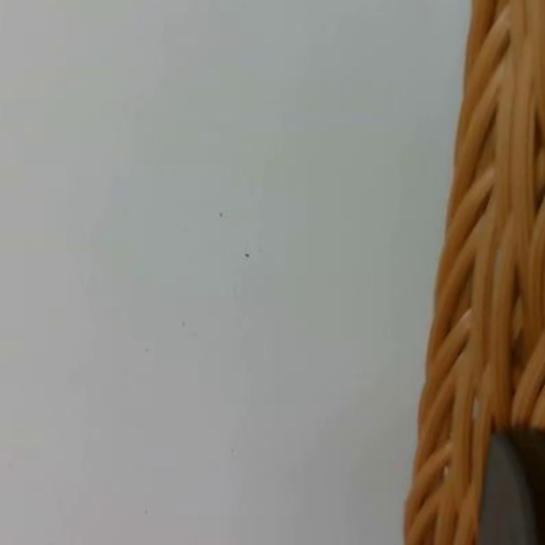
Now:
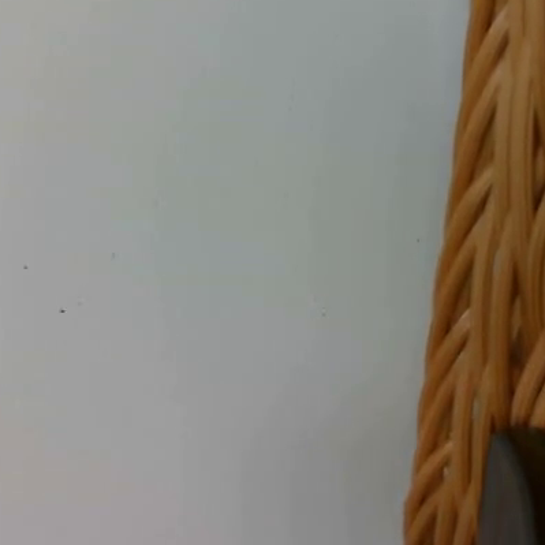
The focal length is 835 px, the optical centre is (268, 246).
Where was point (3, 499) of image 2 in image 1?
[189, 416]
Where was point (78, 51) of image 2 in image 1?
[281, 23]
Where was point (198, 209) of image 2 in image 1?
[369, 171]
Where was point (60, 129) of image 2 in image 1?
[261, 91]
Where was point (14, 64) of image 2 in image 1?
[229, 33]
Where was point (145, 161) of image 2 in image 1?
[328, 125]
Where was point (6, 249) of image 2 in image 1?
[209, 194]
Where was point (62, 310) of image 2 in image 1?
[249, 253]
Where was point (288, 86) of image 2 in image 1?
[455, 65]
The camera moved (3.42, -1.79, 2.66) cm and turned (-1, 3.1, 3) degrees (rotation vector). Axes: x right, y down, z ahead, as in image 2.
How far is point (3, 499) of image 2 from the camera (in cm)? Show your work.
Match in image 1: (189, 416)
Lens distortion: small
With the camera's turn undone = (189, 416) rotated by (1, -3.1, -3) degrees = (152, 407)
Disparity in x = 152 - 3 = 149 px
Pixels from centre = 152 - 268 = -116 px
Depth = (focal length * move right - pixels from centre * move ahead) / disparity = (835 * 3.42 - (-116) * 2.66) / 149 = (2855.7 - (-308.56)) / 149 = 3164.26 / 149 = 21.2 cm
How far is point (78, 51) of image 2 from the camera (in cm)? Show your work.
Match in image 1: (281, 23)
Lens distortion: small
With the camera's turn undone = (281, 23) rotated by (1, -3.1, -3) degrees = (224, 8)
Disparity in x = 224 - 78 = 146 px
Pixels from centre = 224 - 268 = -44 px
Depth = (focal length * move right - pixels from centre * move ahead) / disparity = (835 * 3.42 - (-44) * 2.66) / 146 = (2855.7 - (-117.04)) / 146 = 2972.74 / 146 = 20.4 cm
